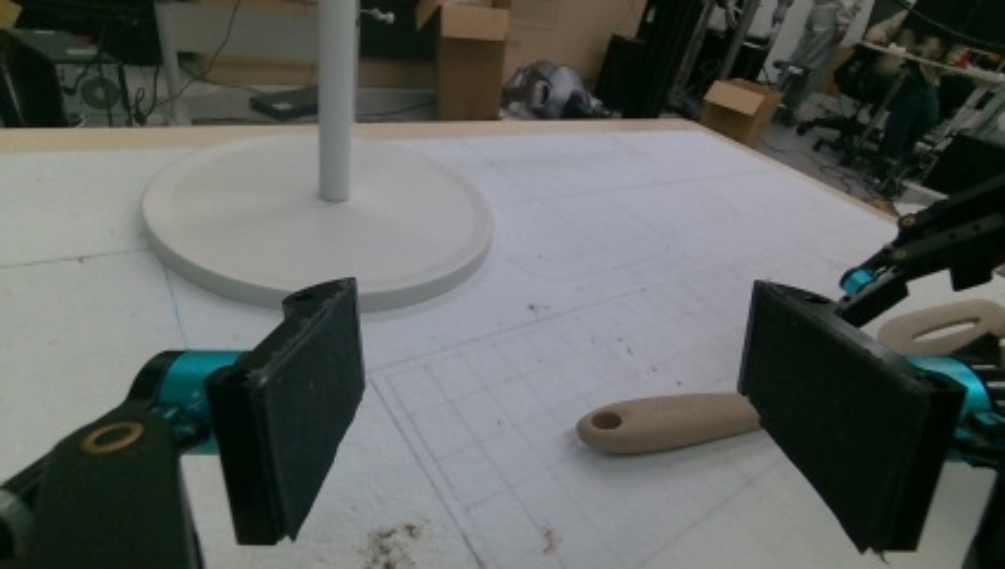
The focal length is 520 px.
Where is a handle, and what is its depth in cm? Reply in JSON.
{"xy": [657, 423], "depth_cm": 22.2}
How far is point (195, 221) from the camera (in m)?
0.284
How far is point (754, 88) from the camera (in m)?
2.830
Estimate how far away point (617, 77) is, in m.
3.153
